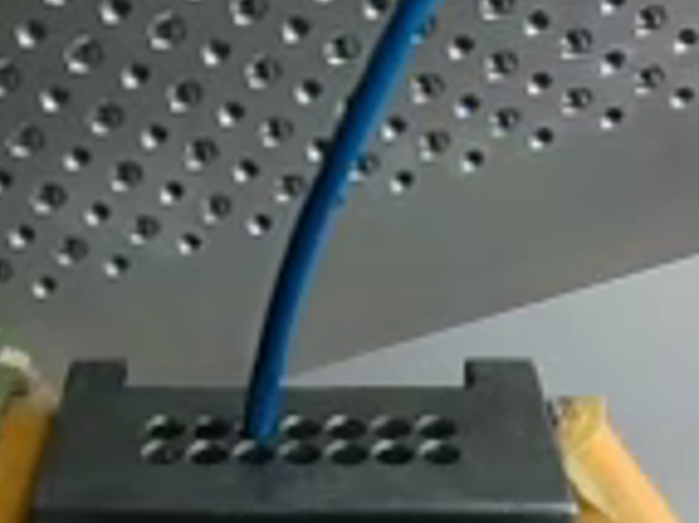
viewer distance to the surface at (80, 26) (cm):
33.4
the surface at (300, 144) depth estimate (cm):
37.8
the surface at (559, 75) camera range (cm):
38.7
